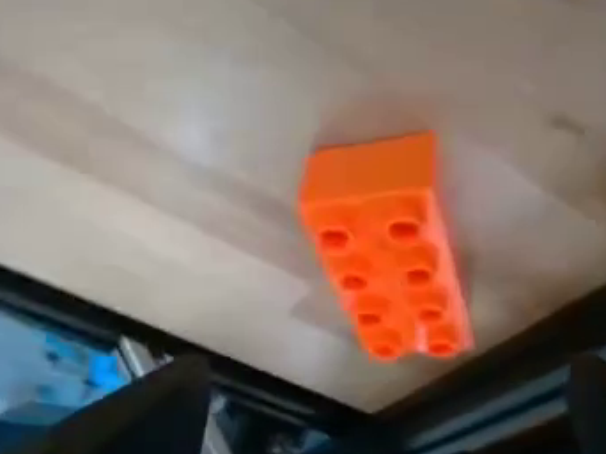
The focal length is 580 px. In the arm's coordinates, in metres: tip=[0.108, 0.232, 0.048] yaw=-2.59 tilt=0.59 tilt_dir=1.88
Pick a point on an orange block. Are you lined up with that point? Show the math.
Orange block: pixel (387, 243)
Spot straight below the gripper: (414, 227)
Offset right in the image ~ -0.006 m
Offset up in the image ~ -0.008 m
Image right, in the arm's axes = (cos(yaw), sin(yaw)) = (cos(-2.59), sin(-2.59)) = (-0.852, -0.524)
Image up, in the arm's axes = (-sin(yaw), cos(yaw)) = (0.524, -0.852)
Move = offset right * image right + offset up * image up = -0.006 * (-0.852, -0.524) + (-0.008) * (0.524, -0.852) = (0.001, 0.010) m
Target = tip + move = (0.108, 0.232) + (0.001, 0.010) = (0.109, 0.242) m
Length of the move = sqrt(0.001**2 + 0.010**2) = 0.010 m
Lined up (within 0.02 m)? 0.010 < 0.02, so yes
